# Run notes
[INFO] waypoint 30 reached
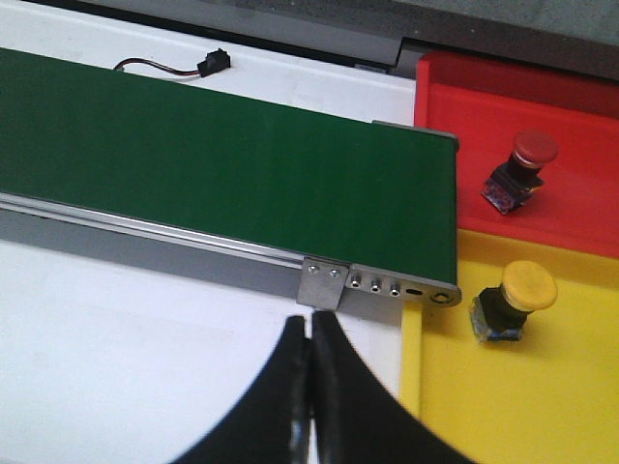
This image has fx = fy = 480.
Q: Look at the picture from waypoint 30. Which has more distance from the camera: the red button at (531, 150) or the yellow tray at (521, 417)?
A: red button
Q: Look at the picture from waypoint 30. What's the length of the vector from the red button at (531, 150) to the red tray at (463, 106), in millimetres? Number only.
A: 164
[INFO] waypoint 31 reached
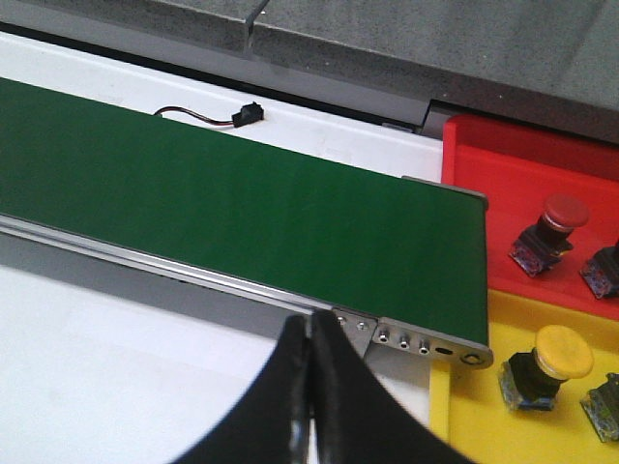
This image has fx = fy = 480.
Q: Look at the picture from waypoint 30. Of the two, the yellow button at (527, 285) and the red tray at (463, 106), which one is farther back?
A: red tray
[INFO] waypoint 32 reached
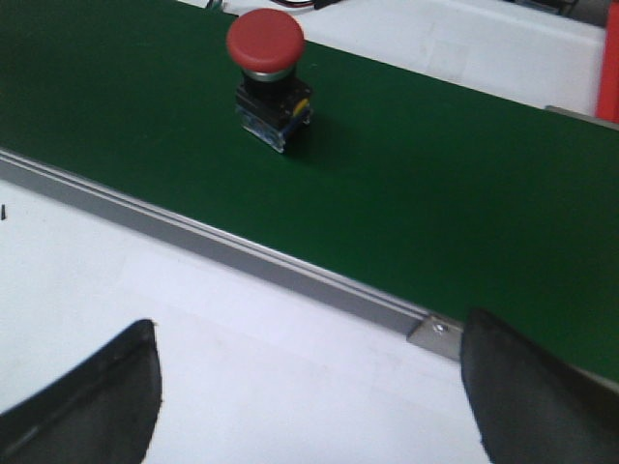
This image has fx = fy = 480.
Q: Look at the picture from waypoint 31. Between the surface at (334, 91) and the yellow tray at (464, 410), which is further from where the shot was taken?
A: surface at (334, 91)
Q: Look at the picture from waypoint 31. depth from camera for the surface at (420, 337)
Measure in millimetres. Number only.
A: 326
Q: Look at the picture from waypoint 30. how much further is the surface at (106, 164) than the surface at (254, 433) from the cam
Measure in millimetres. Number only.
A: 297
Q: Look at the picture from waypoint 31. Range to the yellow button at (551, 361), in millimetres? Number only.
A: 317
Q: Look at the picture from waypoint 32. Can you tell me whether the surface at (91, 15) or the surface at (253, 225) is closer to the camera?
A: surface at (253, 225)
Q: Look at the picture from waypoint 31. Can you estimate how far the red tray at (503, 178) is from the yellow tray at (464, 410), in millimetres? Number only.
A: 291
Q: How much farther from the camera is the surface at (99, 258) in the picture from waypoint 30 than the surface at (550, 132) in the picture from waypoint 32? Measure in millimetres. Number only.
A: 103
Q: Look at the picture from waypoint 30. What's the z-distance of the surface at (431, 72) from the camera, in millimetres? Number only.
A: 560
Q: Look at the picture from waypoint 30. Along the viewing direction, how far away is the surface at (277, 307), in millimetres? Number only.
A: 386
